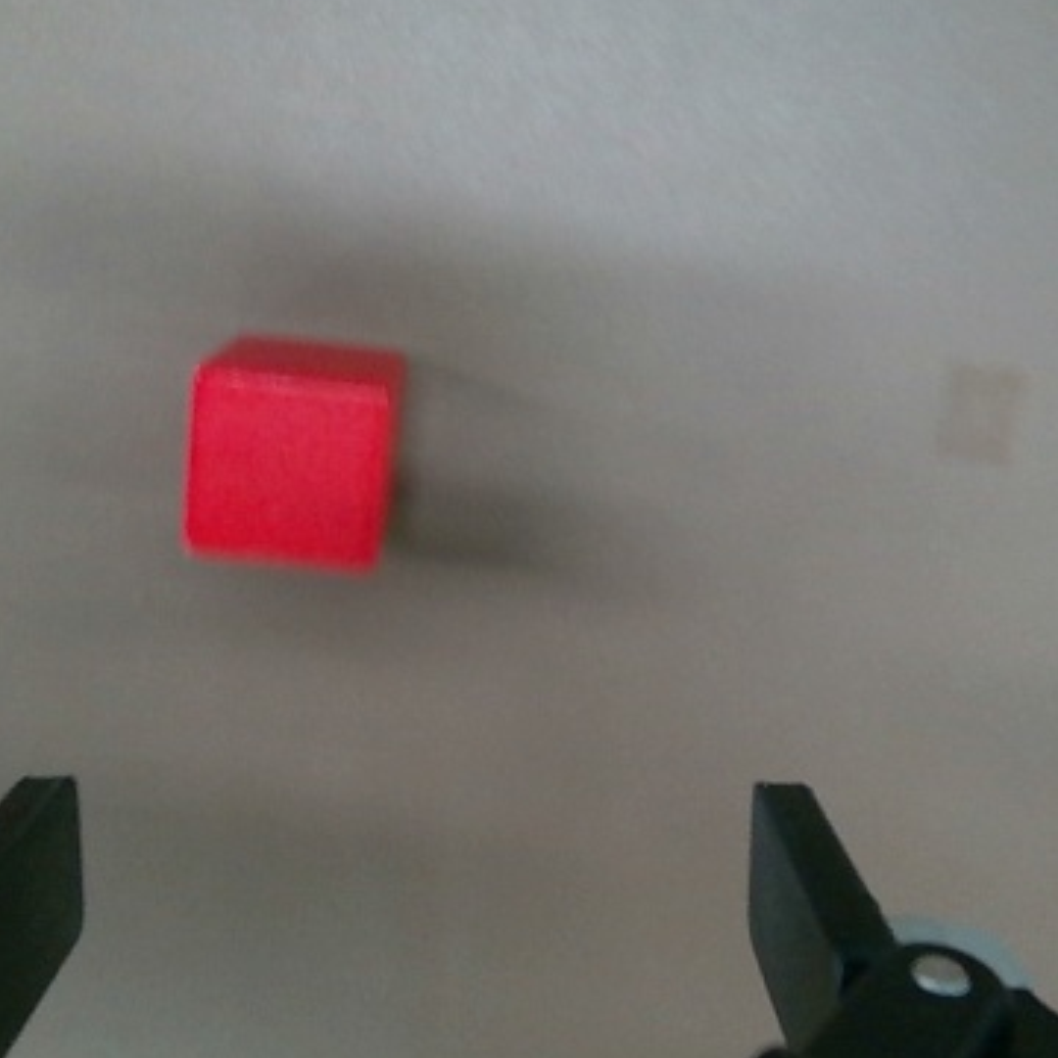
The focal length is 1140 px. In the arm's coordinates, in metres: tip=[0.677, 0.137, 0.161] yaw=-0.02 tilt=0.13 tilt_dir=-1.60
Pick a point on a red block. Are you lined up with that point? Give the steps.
Red block: at (292, 454)
Spot straight below the gripper: (456, 459)
Gap right in the image ≈ -0.038 m
Gap up in the image ≈ 0.017 m
Image right, in the arm's axes = (cos(yaw), sin(yaw)) = (cos(-0.02), sin(-0.02)) = (1.000, -0.020)
Image up, in the arm's axes = (-sin(yaw), cos(yaw)) = (0.020, 1.000)
Move = gap right · image right + gap up · image up = -0.038 · (1.000, -0.020) + 0.017 · (0.020, 1.000) = (-0.038, 0.018) m
Target = tip + move = (0.677, 0.137) + (-0.038, 0.018) = (0.639, 0.155) m
Length of the move = √((-0.038)² + 0.018²) = 0.042 m
Lined up (within 0.02 m)? 0.042 ≥ 0.02, so no
